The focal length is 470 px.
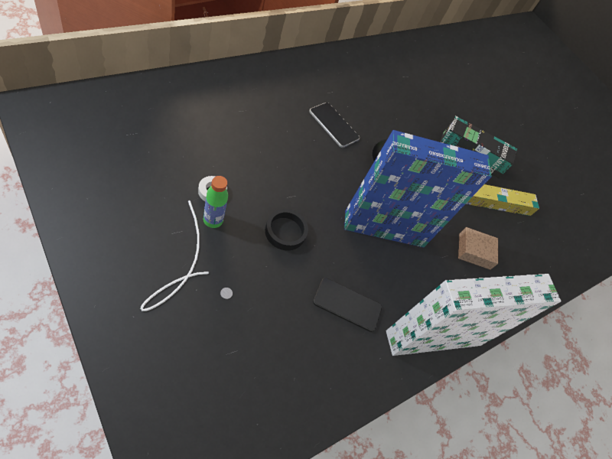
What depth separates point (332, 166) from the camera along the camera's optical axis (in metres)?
1.209

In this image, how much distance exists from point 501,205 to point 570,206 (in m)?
0.258

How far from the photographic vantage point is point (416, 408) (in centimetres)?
170.8

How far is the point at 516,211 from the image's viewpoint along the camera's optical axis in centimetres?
128.1

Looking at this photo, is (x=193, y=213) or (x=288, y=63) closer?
(x=193, y=213)

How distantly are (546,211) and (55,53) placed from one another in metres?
1.305

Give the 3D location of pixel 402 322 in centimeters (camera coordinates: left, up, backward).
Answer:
(-19.1, -18.4, -94.1)

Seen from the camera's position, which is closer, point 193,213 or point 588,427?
point 193,213

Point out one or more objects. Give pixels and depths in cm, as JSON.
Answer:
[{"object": "bottle", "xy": [216, 202], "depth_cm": 94.9}, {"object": "box", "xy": [470, 312], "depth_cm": 79.6}]

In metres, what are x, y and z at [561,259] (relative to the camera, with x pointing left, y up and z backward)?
(-0.669, -0.079, -1.243)

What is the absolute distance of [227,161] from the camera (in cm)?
113.2

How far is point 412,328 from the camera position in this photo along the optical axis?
2.959ft

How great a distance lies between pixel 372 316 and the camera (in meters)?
1.009

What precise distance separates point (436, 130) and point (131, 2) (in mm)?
880

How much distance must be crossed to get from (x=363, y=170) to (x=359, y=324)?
42.4 centimetres

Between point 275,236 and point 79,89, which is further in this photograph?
point 79,89

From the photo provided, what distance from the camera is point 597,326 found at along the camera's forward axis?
2.110 metres

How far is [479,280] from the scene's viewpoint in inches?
32.01
